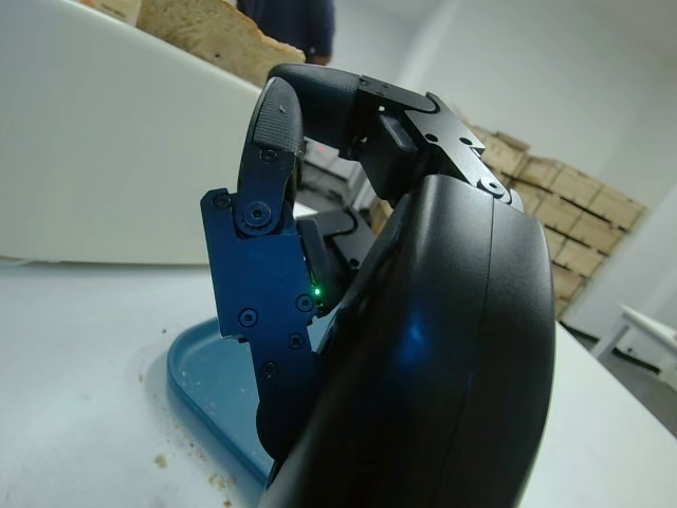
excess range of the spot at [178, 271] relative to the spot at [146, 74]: 76 mm
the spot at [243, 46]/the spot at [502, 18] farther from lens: The spot at [502, 18]
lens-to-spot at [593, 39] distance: 2233 mm
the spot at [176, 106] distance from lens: 209 mm
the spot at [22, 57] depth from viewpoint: 153 mm
